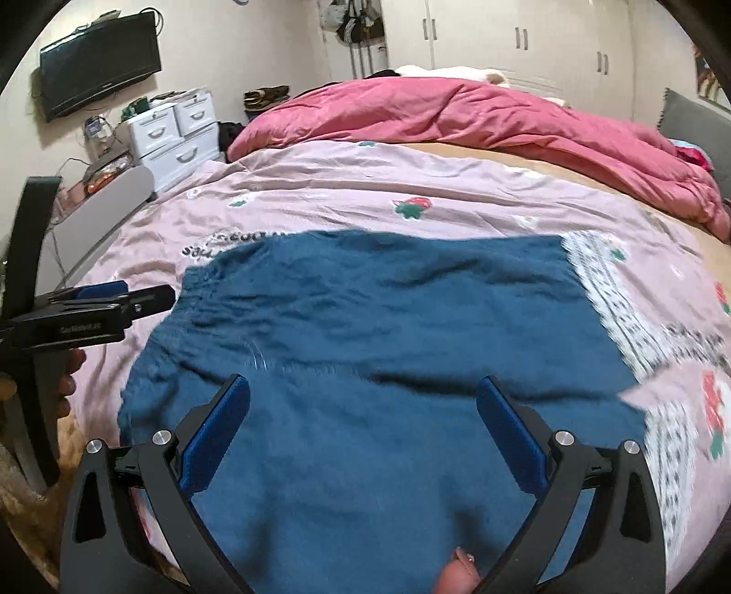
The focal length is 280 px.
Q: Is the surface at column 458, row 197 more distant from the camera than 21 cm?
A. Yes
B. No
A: A. Yes
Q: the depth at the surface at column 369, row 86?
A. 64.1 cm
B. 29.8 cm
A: A. 64.1 cm
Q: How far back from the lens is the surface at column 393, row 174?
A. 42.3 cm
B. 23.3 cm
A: A. 42.3 cm
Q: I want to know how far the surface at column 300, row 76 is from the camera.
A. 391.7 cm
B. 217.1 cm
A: B. 217.1 cm
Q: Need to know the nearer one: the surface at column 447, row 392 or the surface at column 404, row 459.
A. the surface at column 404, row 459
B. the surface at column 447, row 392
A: A. the surface at column 404, row 459
